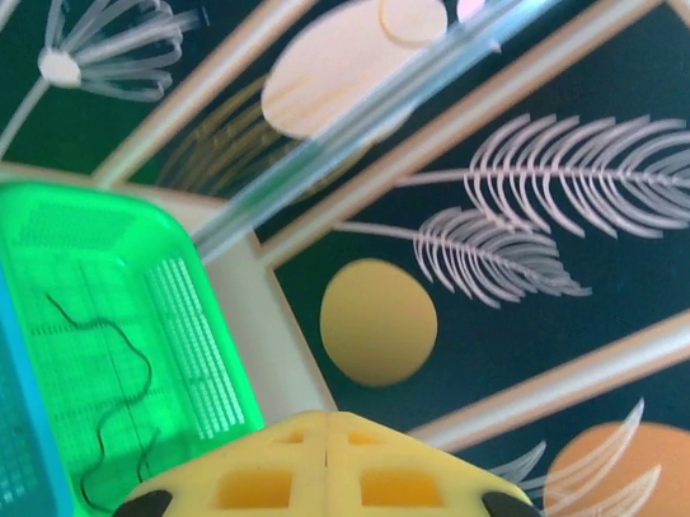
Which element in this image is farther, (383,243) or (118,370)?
(383,243)

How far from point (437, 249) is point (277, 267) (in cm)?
26.1

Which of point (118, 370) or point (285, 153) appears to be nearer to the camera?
point (118, 370)

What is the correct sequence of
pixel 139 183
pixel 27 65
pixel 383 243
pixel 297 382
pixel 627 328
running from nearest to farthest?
pixel 27 65 < pixel 627 328 < pixel 139 183 < pixel 383 243 < pixel 297 382

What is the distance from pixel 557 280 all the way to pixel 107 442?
549mm

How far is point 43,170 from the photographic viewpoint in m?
0.520

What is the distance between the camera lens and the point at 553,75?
61.9 centimetres

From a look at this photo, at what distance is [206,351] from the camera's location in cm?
64.7

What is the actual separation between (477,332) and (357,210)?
0.238 meters

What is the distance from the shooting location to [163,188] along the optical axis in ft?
2.192

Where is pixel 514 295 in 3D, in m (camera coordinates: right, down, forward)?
(0.210, 0.046, 0.638)

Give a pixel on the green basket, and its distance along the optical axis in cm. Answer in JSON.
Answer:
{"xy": [201, 351], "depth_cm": 64.9}

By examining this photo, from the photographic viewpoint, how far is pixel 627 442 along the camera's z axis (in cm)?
57.9

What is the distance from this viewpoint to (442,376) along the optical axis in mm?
677

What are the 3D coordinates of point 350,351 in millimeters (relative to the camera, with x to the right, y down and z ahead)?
(7, 136, 741)

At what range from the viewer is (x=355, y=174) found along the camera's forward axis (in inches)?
29.15

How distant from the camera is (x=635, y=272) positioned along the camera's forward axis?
0.579 metres

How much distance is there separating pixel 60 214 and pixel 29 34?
0.769 feet

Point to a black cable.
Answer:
(148,384)
